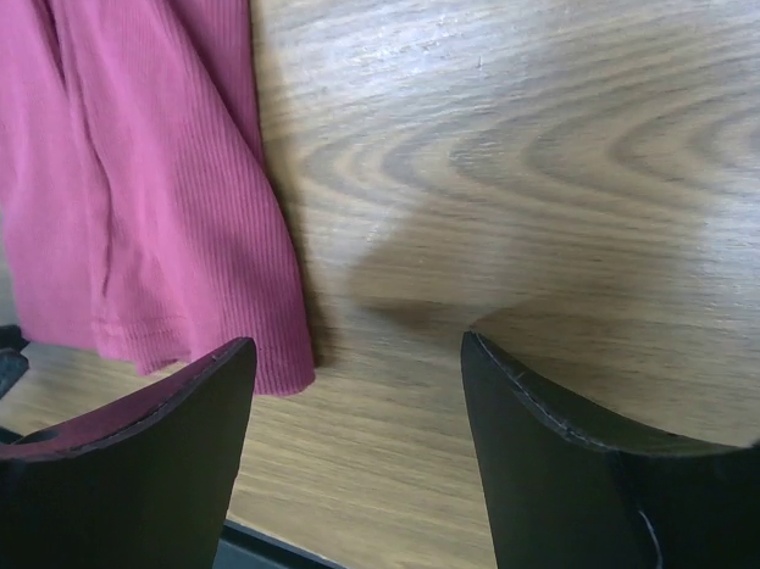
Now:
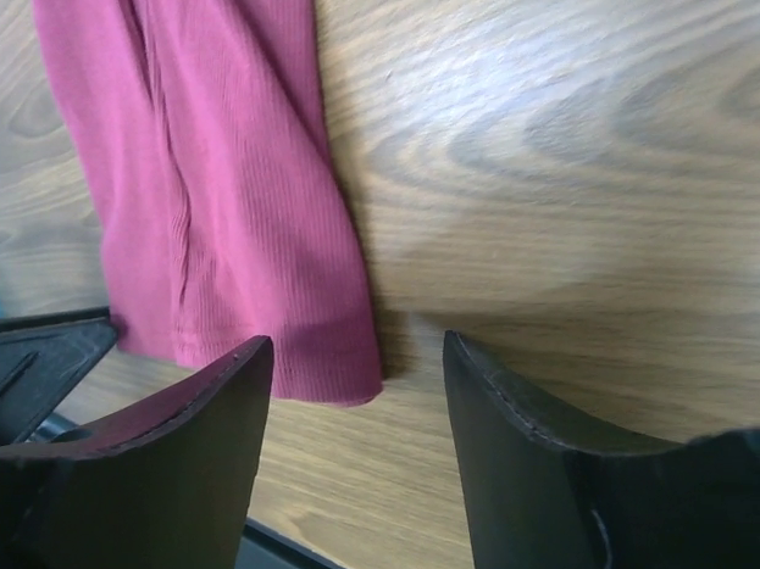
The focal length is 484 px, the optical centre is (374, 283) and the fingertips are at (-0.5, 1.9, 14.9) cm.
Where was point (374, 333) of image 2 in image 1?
[307, 327]
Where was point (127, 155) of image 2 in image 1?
[33, 135]
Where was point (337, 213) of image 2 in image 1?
[272, 216]
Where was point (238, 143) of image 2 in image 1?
[171, 144]
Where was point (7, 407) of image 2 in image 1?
out of view
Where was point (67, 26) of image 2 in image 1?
out of view
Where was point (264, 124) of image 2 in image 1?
[199, 127]
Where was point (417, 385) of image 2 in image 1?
[347, 373]
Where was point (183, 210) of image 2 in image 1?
[104, 200]
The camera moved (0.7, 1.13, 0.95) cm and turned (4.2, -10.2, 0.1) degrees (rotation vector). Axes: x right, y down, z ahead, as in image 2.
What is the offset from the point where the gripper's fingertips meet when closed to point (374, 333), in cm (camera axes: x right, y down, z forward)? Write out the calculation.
Match in image 1: (307, 327)
Lens distortion: small
Without the rotation = (307, 327) rotated by (-4.2, 10.2, -0.1) degrees = (394, 363)
Parallax in y = 363 − 333 = 30 px
Pixels from centre = 363 − 283 = 80 px
Depth = (focal length × move down − pixels from centre × move ahead) ÷ parallax = (484 × 1.13 − 80 × 0.95) ÷ 30 = (546.92 − 76) ÷ 30 = 470.92 ÷ 30 = 15.7 cm
Right of the camera = (x − centre x) × depth ÷ focal length = (374 − 374) × 15.7 ÷ 484 = 0.0 cm
Down from the camera = (y − centre y) × depth ÷ focal length = (333 − 283) × 15.7 ÷ 484 = 1.6 cm
Offset = (right, down, depth) − fingertips = (0.0, 1.6, 15.7) − (-0.5, 1.9, 14.9) = (0.5, -0.3, 0.8) cm
Is that point where the fingertips would close? maybe
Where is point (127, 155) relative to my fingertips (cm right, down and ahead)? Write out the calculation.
Match in image 1: (33, 135)
Lens distortion: small
Without the rotation = (33, 135) rotated by (-4.2, 10.2, -0.1) degrees = (153, 186)
Parallax in y = 186 − 155 = 31 px
Pixels from centre = 186 − 283 = -97 px
Depth = (focal length × move down − pixels from centre × move ahead) ÷ parallax = (484 × 1.13 − (-97) × 0.95) ÷ 31 = (546.92 − (-92.15)) ÷ 31 = 639.07 ÷ 31 = 20.6 cm
Right of the camera = (x − centre x) × depth ÷ focal length = (127 − 374) × 20.6 ÷ 484 = -10.5 cm
Down from the camera = (y − centre y) × depth ÷ focal length = (155 − 283) × 20.6 ÷ 484 = -5.4 cm
Offset = (right, down, depth) − fingertips = (-10.5, -5.4, 20.6) − (-0.5, 1.9, 14.9) = (-10.0, -7.3, 5.7) cm
Is that point where the fingertips would close? no
